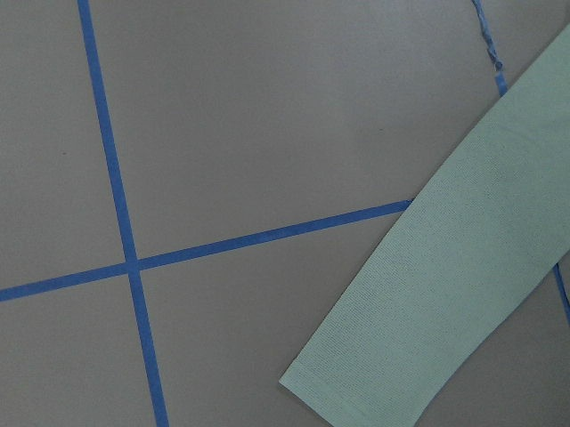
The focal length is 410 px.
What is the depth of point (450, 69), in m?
0.435
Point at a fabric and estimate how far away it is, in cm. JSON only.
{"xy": [484, 231], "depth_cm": 41.4}
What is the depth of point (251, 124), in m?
0.401
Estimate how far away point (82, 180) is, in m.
0.376
